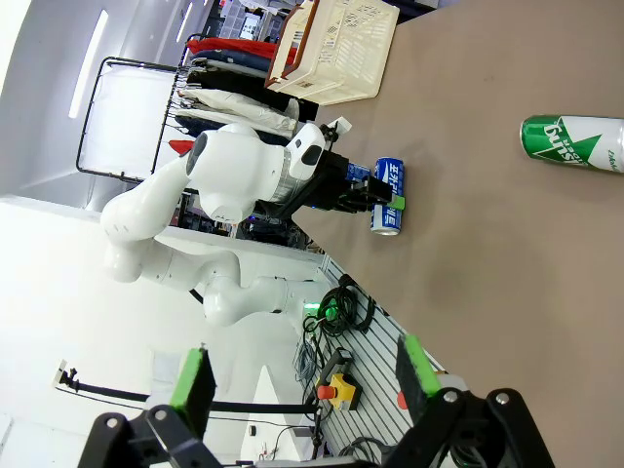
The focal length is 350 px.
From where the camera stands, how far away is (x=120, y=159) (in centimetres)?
247.0

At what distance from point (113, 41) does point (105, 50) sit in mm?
219

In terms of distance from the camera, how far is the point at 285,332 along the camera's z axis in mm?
2389

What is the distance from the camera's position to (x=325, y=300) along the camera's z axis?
1.04 metres

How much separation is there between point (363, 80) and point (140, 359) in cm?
215.1

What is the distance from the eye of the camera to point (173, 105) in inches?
78.42

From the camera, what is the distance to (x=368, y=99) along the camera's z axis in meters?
0.81

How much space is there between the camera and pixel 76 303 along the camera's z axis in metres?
1.83

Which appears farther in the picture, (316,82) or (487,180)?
(316,82)

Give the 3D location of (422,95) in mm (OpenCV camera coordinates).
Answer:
(207, -273, 595)

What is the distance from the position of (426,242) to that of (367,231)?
0.19 metres

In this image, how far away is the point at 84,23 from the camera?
2.18 metres

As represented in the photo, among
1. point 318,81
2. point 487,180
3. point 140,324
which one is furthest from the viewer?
point 140,324

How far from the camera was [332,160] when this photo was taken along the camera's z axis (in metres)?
0.53

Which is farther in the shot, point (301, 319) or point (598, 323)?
point (301, 319)

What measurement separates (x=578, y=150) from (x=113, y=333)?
7.831 feet

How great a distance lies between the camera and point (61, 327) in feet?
5.95

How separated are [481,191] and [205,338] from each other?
2.12 meters

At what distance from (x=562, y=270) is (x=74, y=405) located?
9.125ft

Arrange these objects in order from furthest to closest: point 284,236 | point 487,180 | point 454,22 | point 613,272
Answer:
point 284,236
point 454,22
point 487,180
point 613,272

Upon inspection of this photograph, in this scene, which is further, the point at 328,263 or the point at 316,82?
the point at 328,263

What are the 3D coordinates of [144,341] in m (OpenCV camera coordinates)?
(-1.089, 0.655, 2.044)

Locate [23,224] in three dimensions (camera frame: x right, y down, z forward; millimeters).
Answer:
(-1756, -100, 1619)
